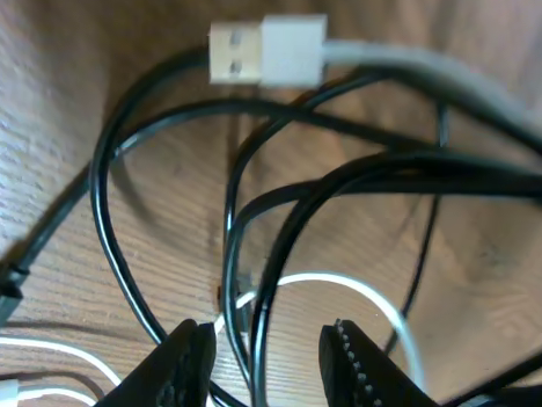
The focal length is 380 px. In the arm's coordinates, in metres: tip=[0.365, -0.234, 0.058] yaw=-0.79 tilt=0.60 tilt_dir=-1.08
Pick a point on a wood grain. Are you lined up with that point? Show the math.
Wood grain: pixel (20, 67)
Going straight down, the gripper lands at: (170, 209)
Error right in the image ≈ -0.031 m
Error up in the image ≈ 0.055 m
Image right, in the arm's axes = (cos(yaw), sin(yaw)) = (cos(-0.79), sin(-0.79)) = (0.704, -0.710)
Image up, in the arm's axes = (-sin(yaw), cos(yaw)) = (0.710, 0.704)
Move = error right × image right + error up × image up = -0.031 × (0.704, -0.710) + 0.055 × (0.710, 0.704) = (0.017, 0.061) m
New position = tip + move = (0.365, -0.234) + (0.017, 0.061) = (0.382, -0.173) m
Length of the move = √(0.017² + 0.061²) = 0.063 m
Lined up (within 0.02 m)? 0.063 ≥ 0.02, so no
